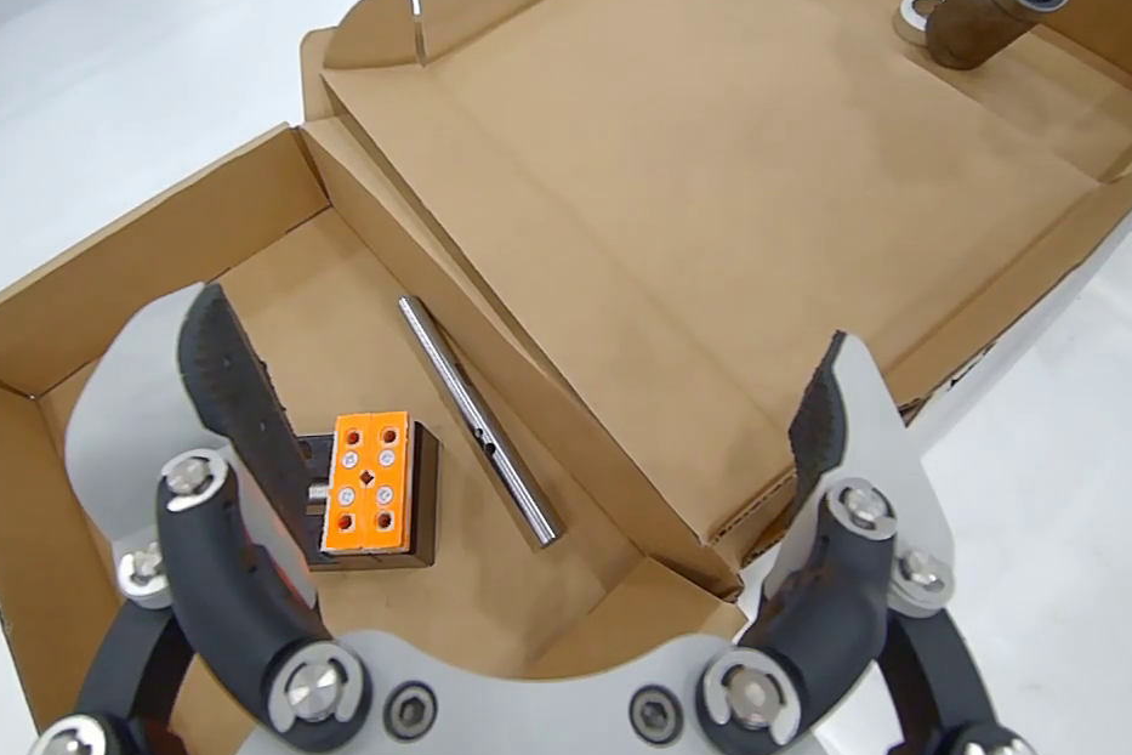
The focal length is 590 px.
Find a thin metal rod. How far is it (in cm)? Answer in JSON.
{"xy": [479, 421], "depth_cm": 28.5}
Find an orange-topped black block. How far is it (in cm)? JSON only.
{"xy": [368, 486], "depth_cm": 23.6}
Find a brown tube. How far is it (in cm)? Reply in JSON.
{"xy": [999, 7], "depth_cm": 34.4}
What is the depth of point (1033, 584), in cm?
24.0
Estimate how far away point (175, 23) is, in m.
1.715
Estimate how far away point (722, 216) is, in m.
0.281
